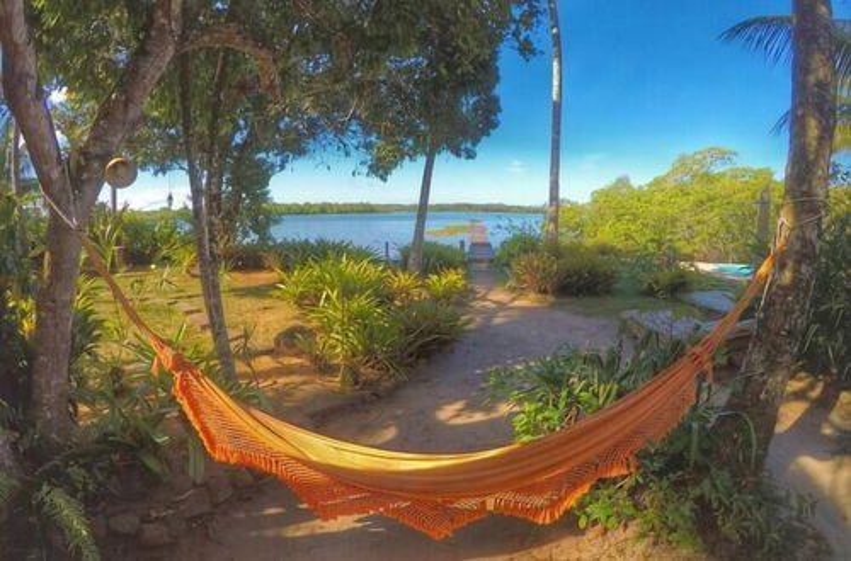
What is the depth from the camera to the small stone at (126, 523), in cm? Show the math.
Edges: (108, 523), (141, 523)
Actual size parallel to the image plane ≈ 12.8 cm
Apparent size = 141 - 108 = 33 px
Focal length ≈ 520 px
Distance = focal length · actual size / apparent size = 520 · 12.8 / 33 = 201.7 cm
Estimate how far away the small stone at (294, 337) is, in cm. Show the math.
Edges: (274, 339), (314, 339)
Actual size parallel to the image plane ≈ 32.4 cm
Apparent size = 314 - 274 = 40 px
Distance = focal length · actual size / apparent size = 520 · 32.4 / 40 = 421.2 cm
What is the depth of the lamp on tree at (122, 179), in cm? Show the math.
Edges: (137, 166), (110, 207)
Actual size parallel to the image plane ≈ 18.4 cm
Apparent size = √((137 - 110)² + (207 - 166)²) = 49 px
Distance = focal length · actual size / apparent size = 520 · 18.4 / 49 = 195.3 cm
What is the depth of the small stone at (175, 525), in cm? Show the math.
Edges: (173, 514), (181, 538)
Actual size parallel to the image plane ≈ 10.5 cm
Apparent size = √((181 - 173)² + (538 - 514)²) = 25 px
Distance = focal length · actual size / apparent size = 520 · 10.5 / 25 = 218.4 cm
